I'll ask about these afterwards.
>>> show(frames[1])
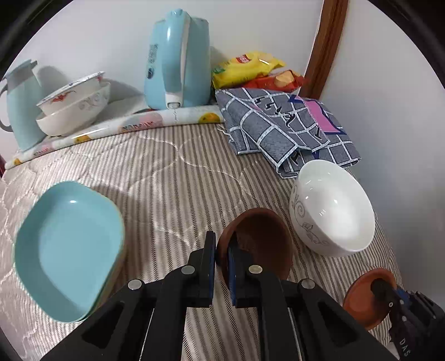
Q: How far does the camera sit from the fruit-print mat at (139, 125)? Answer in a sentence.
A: It's 258mm away.
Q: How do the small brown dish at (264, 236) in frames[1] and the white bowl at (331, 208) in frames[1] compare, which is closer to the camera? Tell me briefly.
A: The small brown dish, by the look of it.
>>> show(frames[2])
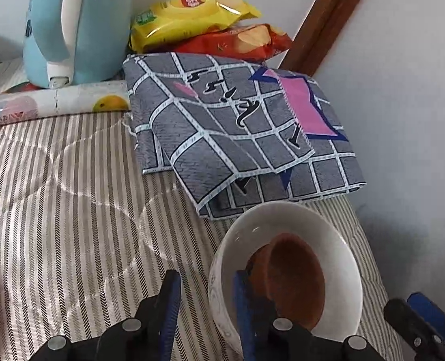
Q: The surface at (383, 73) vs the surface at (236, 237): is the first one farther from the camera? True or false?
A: true
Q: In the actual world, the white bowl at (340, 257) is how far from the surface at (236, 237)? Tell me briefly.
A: 94mm or so.
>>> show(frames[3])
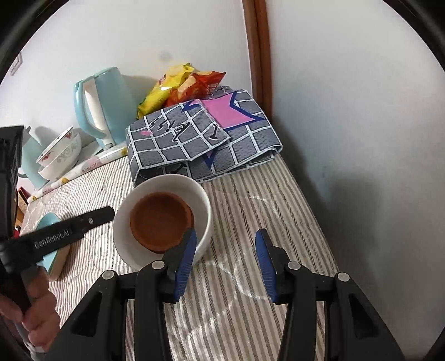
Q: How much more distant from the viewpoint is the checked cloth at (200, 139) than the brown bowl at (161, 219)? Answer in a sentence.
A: It's 93mm deeper.
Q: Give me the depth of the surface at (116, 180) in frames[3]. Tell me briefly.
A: Roughly 307mm from the viewpoint.
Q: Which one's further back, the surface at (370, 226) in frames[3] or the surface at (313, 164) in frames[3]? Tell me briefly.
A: The surface at (313, 164) in frames[3].
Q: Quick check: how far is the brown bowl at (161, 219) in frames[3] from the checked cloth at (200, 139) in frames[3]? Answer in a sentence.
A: The distance is about 157mm.
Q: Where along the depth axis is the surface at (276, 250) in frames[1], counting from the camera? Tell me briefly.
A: Looks like 135mm.
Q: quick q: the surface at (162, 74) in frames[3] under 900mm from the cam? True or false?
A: true
